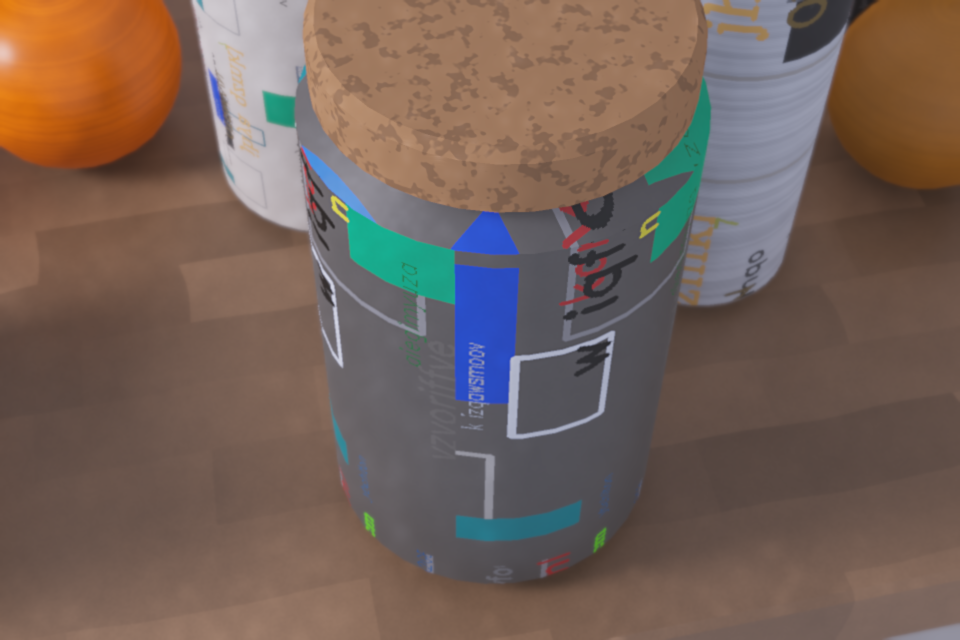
what depth is the point at (616,389) at
I need it in mm. Use a full sentence. -> Measured from the camera, the point at (616,389) is 276 mm away.
Say the depth of the jar located at (498,262). I need it in mm. Use a full sentence. -> The jar located at (498,262) appears at a camera distance of 234 mm.
Please estimate how far the jar located at (498,262) lies from the point at (437,311). I need it in mm. Use a full sentence. -> The real-world distance between the jar located at (498,262) and the point at (437,311) is approximately 19 mm.
Work out how far the point at (616,389) is from the point at (559,57). I need it in mm. Use a full sentence. -> From the point at (616,389) to the point at (559,57) it is 73 mm.
From the point at (534,452), how far is the point at (831,278) (mm)? Use a full sentence. -> The vector from the point at (534,452) to the point at (831,278) has a length of 143 mm.
Estimate the camera's range to the point at (298,168). I need it in mm. Use a full sentence. -> The point at (298,168) is at a depth of 372 mm.
How far away from the viewer does the point at (831,278) sit (mm)? Use a full sentence. -> The depth of the point at (831,278) is 388 mm.
I want to know how far the point at (534,452) is from the camera. I need it in mm. Use a full sentence. -> Seen from the camera, the point at (534,452) lies at a depth of 280 mm.
